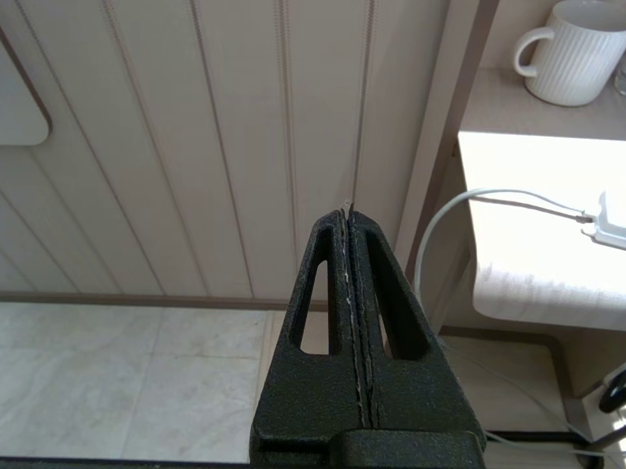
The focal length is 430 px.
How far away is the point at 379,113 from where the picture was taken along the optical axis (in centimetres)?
63.7

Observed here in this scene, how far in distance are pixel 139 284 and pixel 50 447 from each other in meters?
0.386

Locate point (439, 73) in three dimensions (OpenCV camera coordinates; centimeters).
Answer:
(15.7, -20.0, 52.2)

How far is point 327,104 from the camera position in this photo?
62.7 centimetres

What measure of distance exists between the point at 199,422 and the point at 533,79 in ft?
2.840

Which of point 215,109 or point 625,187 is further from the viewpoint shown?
point 215,109

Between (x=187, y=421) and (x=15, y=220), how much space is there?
551 millimetres

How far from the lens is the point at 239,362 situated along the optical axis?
3.176 ft

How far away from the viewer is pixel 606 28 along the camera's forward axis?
467mm

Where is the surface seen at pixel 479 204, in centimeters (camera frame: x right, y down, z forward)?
(15.7, -2.8, 39.5)

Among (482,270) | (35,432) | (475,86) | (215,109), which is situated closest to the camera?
(482,270)

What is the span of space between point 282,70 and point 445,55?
0.222m

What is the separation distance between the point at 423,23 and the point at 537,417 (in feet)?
2.702

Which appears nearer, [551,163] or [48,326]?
[551,163]

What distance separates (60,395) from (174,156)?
0.650m

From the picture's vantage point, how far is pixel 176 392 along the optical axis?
36.38 inches

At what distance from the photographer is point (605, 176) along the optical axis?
415mm

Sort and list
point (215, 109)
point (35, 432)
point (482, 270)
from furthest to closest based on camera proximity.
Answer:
point (35, 432), point (215, 109), point (482, 270)

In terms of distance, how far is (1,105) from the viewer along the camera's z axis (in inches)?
24.65

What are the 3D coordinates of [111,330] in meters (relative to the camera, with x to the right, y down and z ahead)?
(-0.498, 0.238, 1.020)

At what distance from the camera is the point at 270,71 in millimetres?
592

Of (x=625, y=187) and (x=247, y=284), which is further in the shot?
(x=247, y=284)

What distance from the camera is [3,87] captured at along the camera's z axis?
604mm
